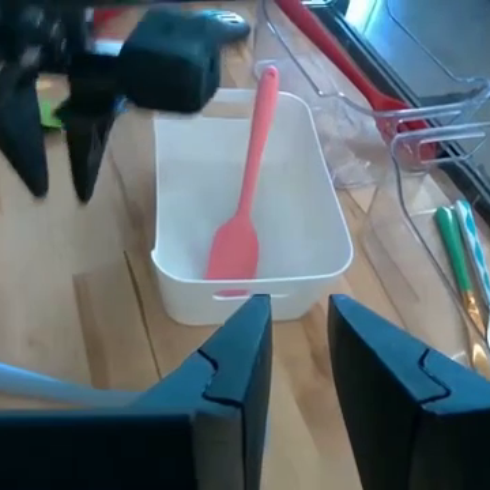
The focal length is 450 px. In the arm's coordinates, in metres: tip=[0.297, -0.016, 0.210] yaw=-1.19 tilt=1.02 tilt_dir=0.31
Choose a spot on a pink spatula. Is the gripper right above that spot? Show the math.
Pink spatula: at (234, 249)
Going straight down, the gripper lands at: (243, 478)
Error right in the picture ~ -0.014 m
Error up in the picture ~ 0.161 m
Picture right, in the arm's axes = (cos(yaw), sin(yaw)) = (cos(-1.19), sin(-1.19)) = (0.372, -0.928)
Picture up, in the arm's axes = (-sin(yaw), cos(yaw)) = (0.928, 0.372)
Move = error right * picture right + error up * picture up = -0.014 * (0.372, -0.928) + 0.161 * (0.928, 0.372) = (0.144, 0.073) m
Goal = tip + move = (0.297, -0.016) + (0.144, 0.073) = (0.441, 0.057) m
Length of the move = sqrt(0.144**2 + 0.073**2) = 0.161 m
Lined up (within 0.02 m)? 0.161 >= 0.02, so no
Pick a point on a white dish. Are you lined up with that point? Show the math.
White dish: at (173, 259)
Going straight down, the gripper lands at: (243, 478)
Error right in the picture ~ -0.065 m
Error up in the picture ~ 0.163 m
Picture right, in the arm's axes = (cos(yaw), sin(yaw)) = (cos(-1.19), sin(-1.19)) = (0.372, -0.928)
Picture up, in the arm's axes = (-sin(yaw), cos(yaw)) = (0.928, 0.372)
Move = error right * picture right + error up * picture up = -0.065 * (0.372, -0.928) + 0.163 * (0.928, 0.372) = (0.127, 0.121) m
Goal = tip + move = (0.297, -0.016) + (0.127, 0.121) = (0.424, 0.105) m
Length of the move = sqrt(0.127**2 + 0.121**2) = 0.175 m
Lined up (within 0.02 m)? 0.175 >= 0.02, so no
